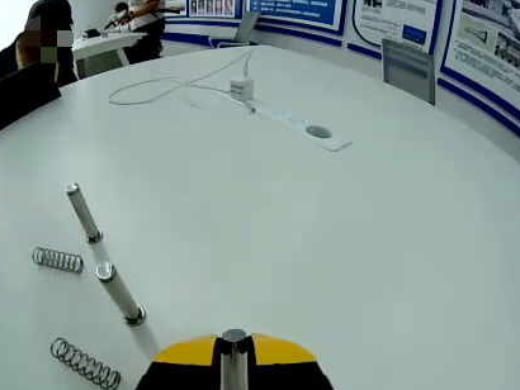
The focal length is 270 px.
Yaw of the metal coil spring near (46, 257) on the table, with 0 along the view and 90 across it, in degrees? About 87 degrees.
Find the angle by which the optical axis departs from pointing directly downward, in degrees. About 50 degrees.
